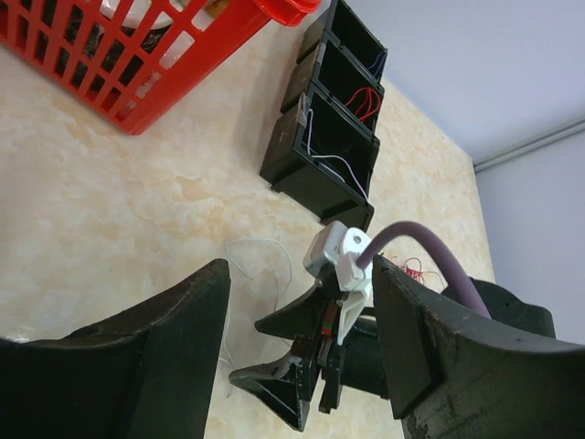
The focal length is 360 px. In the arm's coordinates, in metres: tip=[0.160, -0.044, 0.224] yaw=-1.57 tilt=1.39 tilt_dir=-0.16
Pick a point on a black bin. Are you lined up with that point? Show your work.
Black bin: at (322, 183)
Spot straight below the gripper: (129, 327)
Offset right in the picture ≈ 0.164 m
Offset up in the picture ≈ 0.178 m
Picture right, in the arm's axes = (cos(yaw), sin(yaw)) = (cos(-1.57), sin(-1.57)) = (0.001, -1.000)
Picture up, in the arm's axes = (-sin(yaw), cos(yaw)) = (1.000, 0.001)
Move = offset right * picture right + offset up * picture up = 0.164 * (0.001, -1.000) + 0.178 * (1.000, 0.001) = (0.178, -0.164) m
Goal = tip + move = (0.160, -0.044) + (0.178, -0.164) = (0.338, -0.208) m
Distance to move = sqrt(0.178^2 + (-0.164)^2) = 0.242 m
Lined up (within 0.02 m)? 0.242 >= 0.02, so no
